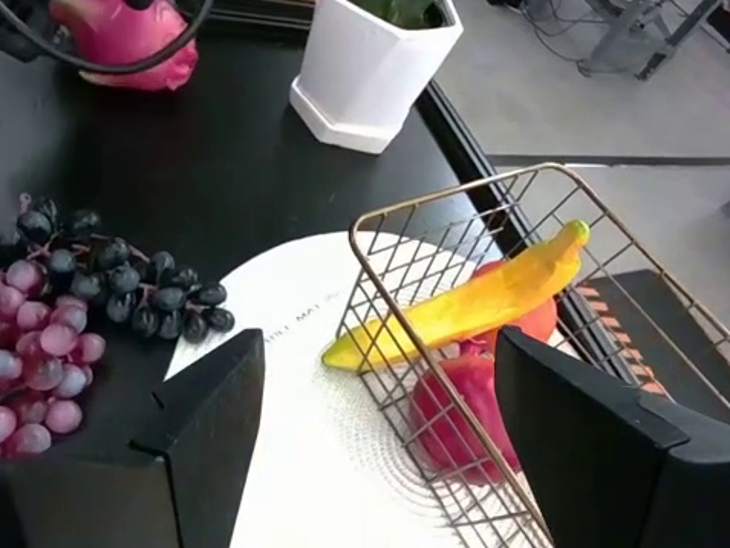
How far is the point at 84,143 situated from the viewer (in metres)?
0.395

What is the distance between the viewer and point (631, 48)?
3052 mm

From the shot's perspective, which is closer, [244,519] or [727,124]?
[244,519]

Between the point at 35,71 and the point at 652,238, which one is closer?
the point at 35,71

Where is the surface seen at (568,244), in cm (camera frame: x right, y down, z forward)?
(11.6, -1.7, 28.9)

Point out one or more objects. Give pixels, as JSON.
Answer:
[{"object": "wire metal basket", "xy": [499, 305]}]

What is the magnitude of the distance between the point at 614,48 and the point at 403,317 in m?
3.382

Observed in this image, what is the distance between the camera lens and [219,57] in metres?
0.520

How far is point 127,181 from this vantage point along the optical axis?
15.29 inches

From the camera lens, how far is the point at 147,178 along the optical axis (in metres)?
0.397

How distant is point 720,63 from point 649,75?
3.776 feet

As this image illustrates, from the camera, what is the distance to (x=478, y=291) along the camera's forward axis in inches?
13.44

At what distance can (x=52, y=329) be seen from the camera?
0.254 meters

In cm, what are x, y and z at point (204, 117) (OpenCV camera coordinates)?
(-15.1, -14.7, 46.0)

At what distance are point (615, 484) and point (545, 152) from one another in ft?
7.930

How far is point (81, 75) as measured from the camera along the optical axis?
1.407 ft

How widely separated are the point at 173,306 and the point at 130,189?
5.23 inches

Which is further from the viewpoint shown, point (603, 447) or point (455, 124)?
point (455, 124)
